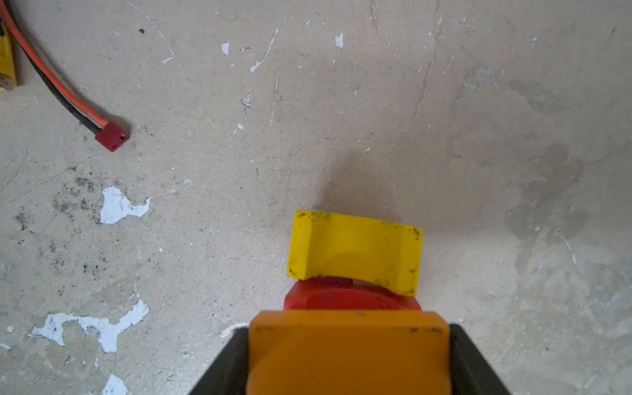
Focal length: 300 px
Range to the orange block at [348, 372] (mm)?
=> 85 mm
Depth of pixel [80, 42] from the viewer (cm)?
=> 19.9 cm
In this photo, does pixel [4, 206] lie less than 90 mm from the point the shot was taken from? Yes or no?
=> no
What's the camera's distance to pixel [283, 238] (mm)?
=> 183 mm
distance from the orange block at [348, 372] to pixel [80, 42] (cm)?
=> 23.7 cm
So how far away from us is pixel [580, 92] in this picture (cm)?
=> 16.5 cm
